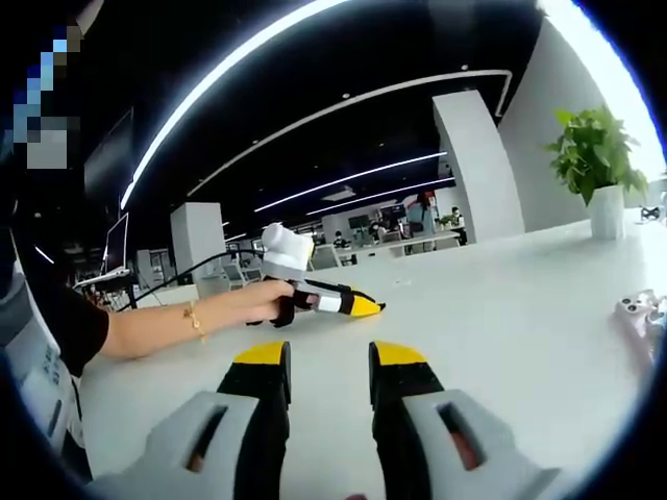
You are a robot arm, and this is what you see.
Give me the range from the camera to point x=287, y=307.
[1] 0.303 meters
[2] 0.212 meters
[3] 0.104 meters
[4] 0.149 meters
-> 1
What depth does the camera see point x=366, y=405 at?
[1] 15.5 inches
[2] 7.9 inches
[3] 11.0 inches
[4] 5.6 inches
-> 4
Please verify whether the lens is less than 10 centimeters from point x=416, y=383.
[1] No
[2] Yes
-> 2
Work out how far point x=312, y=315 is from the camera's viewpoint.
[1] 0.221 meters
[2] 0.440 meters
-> 2
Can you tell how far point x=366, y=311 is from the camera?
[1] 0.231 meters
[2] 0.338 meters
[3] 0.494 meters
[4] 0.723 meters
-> 2
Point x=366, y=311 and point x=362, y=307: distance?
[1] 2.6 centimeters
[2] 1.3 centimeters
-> 2
